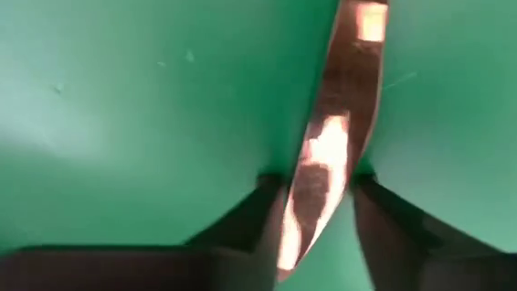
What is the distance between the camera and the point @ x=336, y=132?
9.3 cm
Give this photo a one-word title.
Grasp
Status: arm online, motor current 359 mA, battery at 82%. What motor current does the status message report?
359 mA
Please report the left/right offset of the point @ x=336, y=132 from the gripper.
right by 0.4 cm
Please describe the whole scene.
A long, narrow, shiny coppery-brown object lies at a slant across a smooth green surface. Blurry dark gripper fingers reach in from the bottom on either side of its lower end. The surface has a few small pale marks.
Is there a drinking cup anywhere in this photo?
No, there's no cup.
